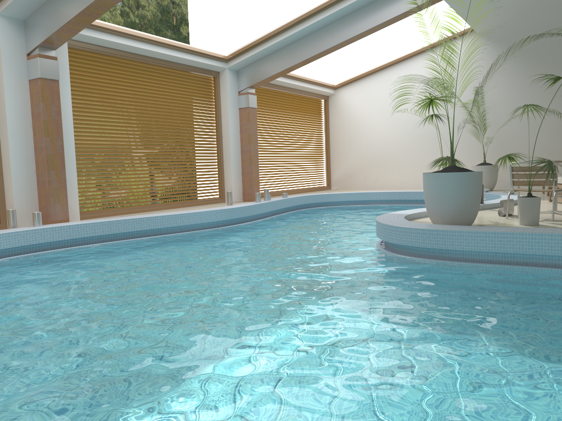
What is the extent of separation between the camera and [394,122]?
570 inches

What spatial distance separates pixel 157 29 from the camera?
68.6 feet

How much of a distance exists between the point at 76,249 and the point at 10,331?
365 centimetres

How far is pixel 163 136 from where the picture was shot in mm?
10098

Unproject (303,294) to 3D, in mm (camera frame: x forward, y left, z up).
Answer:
(3907, -178, -676)

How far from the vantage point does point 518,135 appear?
12685 millimetres

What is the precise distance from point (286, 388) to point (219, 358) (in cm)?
53

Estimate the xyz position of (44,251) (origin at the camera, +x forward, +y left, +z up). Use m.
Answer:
(6.62, 3.22, -0.56)

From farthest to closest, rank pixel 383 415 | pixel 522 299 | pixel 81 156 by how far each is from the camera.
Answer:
pixel 81 156 → pixel 522 299 → pixel 383 415

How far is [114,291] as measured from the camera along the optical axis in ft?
13.9

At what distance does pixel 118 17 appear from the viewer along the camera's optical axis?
19.2 m

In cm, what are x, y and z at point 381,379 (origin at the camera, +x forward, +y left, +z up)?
(231, -48, -80)

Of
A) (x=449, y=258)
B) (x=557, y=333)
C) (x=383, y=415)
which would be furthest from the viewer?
(x=449, y=258)

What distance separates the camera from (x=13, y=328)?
3308mm

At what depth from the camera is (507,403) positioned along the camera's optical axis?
6.69 ft

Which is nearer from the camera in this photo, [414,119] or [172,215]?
[172,215]

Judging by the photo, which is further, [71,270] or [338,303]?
[71,270]

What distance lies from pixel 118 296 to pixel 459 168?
388cm

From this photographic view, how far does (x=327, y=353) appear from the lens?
2.65 m

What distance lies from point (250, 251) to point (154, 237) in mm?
2312

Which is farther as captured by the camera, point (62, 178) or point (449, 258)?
point (62, 178)

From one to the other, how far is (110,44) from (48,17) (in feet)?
5.78

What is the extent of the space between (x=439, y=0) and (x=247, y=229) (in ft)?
18.0
